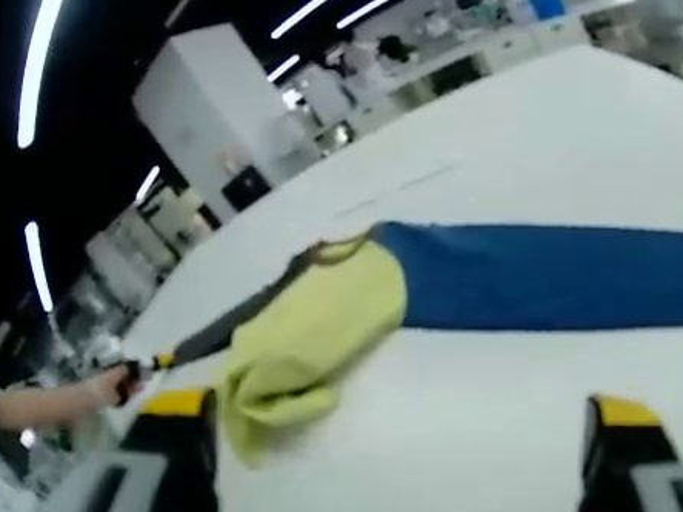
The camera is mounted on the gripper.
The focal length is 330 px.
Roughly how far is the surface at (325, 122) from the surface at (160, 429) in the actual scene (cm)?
278 centimetres

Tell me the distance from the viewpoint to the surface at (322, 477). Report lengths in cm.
22 centimetres

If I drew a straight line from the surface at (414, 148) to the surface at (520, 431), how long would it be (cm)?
65 centimetres

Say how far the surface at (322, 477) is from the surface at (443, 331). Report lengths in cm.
17 centimetres

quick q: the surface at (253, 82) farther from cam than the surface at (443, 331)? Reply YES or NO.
YES

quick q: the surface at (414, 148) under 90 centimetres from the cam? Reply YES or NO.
YES

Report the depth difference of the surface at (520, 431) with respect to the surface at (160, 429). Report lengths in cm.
8 centimetres

